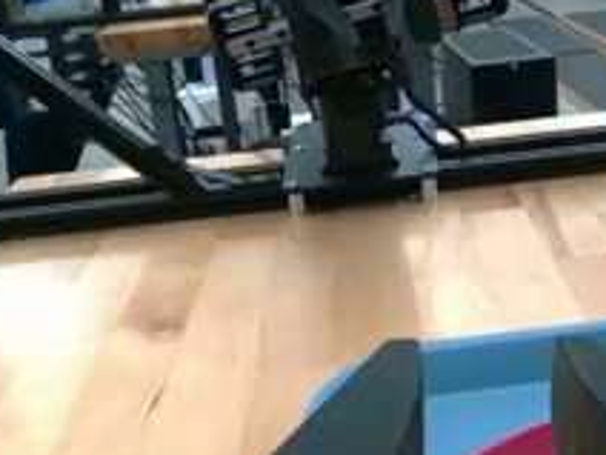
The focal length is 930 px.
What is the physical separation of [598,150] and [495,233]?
0.157m

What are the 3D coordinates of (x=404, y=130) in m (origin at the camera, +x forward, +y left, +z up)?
(0.804, -0.091, 0.085)

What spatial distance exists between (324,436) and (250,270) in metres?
0.562

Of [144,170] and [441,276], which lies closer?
[441,276]

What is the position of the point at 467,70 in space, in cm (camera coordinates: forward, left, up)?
(236.9, -43.2, 40.8)

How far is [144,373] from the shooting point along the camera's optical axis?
1.713ft

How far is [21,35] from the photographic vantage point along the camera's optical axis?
6.950ft

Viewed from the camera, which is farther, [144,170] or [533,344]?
[144,170]

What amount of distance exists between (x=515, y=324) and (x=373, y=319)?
0.275 feet

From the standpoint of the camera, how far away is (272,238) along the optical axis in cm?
69.3

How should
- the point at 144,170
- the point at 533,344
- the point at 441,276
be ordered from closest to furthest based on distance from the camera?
the point at 533,344 → the point at 441,276 → the point at 144,170

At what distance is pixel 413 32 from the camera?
54.0cm

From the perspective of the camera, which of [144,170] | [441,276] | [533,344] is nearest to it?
[533,344]

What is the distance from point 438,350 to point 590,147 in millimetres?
359

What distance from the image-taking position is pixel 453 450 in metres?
0.398

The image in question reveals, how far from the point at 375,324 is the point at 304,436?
1.516ft

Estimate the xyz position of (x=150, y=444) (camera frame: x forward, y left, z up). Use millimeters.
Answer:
(451, 71, -103)

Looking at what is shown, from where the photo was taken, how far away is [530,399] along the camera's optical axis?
0.427m

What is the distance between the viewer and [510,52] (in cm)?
247.4

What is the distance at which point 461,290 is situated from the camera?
559mm

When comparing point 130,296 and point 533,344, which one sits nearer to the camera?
point 533,344

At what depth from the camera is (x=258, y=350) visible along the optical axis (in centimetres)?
52.7

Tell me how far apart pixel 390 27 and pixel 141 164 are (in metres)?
0.284
